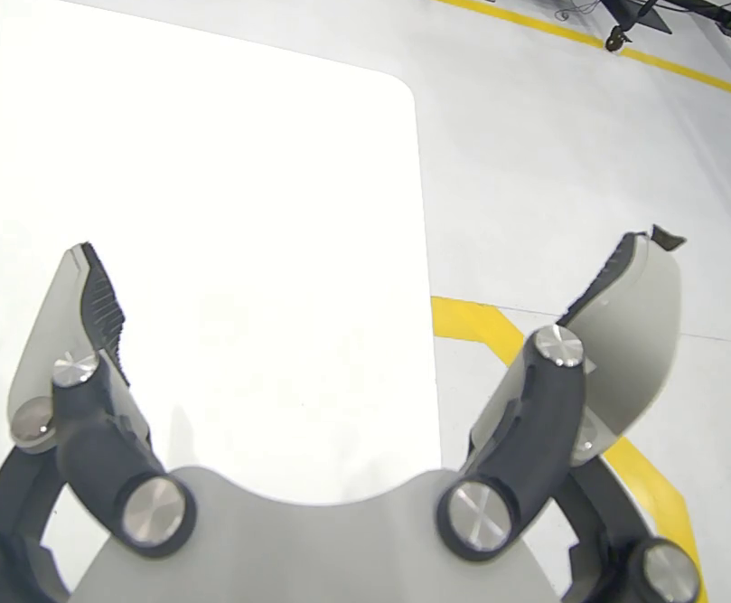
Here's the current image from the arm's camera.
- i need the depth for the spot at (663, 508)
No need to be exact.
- 1.1 m
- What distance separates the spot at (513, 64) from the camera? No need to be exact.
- 1.6 m
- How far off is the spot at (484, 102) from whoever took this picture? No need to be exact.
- 1.4 m
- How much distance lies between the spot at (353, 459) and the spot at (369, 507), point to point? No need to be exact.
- 0.2 m
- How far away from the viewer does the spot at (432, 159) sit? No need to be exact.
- 1.2 m
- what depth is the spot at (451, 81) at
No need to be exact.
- 1.4 m
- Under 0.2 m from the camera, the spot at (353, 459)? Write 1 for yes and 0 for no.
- 0
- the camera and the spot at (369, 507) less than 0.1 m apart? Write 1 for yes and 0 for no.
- 1
